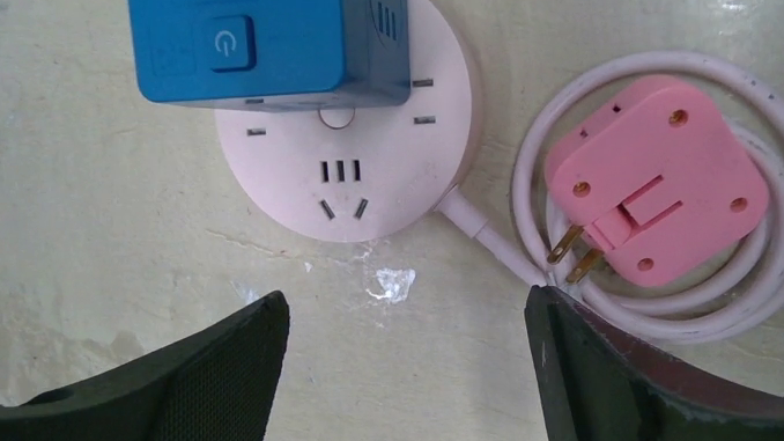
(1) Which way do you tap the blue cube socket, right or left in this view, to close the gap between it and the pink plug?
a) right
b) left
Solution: a
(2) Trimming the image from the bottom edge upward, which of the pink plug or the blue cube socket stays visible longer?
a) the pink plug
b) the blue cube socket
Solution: b
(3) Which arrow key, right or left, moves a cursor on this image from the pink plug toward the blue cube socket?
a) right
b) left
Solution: b
